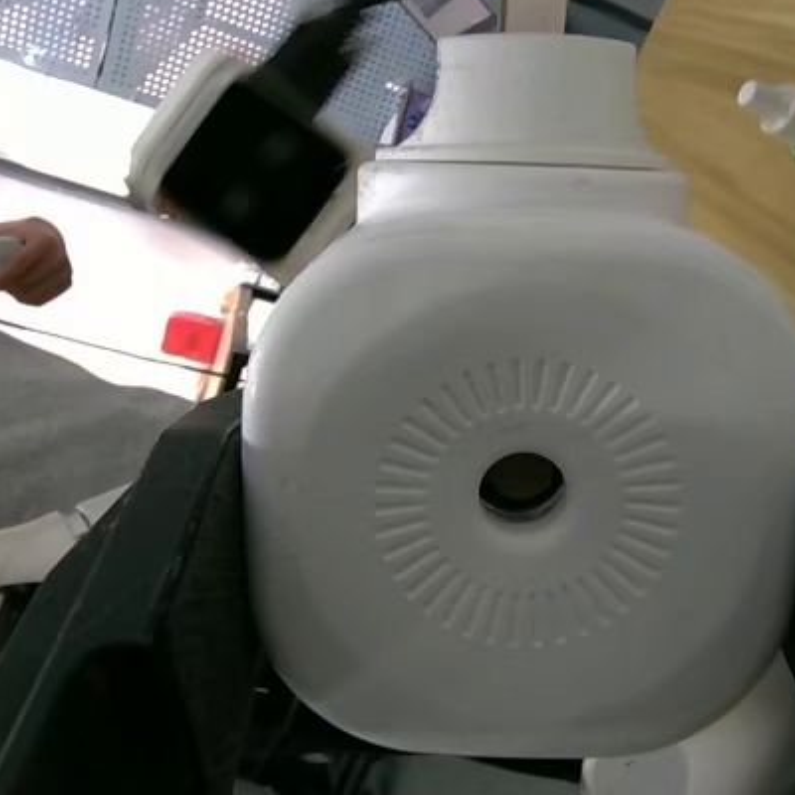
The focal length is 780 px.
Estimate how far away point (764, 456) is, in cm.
7.4
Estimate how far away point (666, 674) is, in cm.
7.8
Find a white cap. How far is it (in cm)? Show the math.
Position in the image: (790, 110)
Edge pixels: (769, 131), (792, 85)
Apparent span = sqrt((792 - 769)**2 + (131 - 85)**2) = 51 px
Physical span ~ 2.5 cm
Depth = focal length * physical span / apparent span = 780 * 2.5 / 51 = 38.2 cm
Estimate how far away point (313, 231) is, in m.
0.212
